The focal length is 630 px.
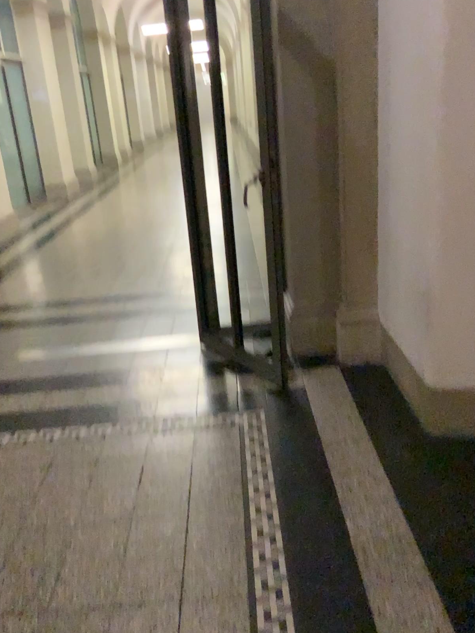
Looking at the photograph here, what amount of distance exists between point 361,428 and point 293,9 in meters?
1.94

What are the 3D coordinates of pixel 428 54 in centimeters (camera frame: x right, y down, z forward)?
(65, -89, 215)

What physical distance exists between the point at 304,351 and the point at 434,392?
928mm

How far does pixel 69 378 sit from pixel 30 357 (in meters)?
0.44

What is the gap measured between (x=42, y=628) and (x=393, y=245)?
6.87 ft

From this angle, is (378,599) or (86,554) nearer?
(378,599)

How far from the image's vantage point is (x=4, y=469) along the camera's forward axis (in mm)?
2594

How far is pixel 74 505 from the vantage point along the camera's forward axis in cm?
232

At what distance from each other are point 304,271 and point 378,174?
727mm

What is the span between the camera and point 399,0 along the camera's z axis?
247 cm

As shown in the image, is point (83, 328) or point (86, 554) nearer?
point (86, 554)

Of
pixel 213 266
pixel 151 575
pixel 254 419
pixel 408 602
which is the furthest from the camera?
pixel 213 266

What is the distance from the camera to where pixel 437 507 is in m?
2.14

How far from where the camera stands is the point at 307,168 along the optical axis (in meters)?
3.24

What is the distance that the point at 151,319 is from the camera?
4120mm

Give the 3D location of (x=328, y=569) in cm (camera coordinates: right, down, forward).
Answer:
(27, 76, 190)

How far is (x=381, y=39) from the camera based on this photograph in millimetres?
2686

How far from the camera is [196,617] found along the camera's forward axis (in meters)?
1.77

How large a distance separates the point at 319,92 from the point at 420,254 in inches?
41.5

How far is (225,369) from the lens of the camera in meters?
3.31

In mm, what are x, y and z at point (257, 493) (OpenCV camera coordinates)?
(74, 644, 2295)

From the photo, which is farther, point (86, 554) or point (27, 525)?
point (27, 525)

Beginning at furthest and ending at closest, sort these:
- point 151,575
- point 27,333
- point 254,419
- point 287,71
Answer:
1. point 27,333
2. point 287,71
3. point 254,419
4. point 151,575
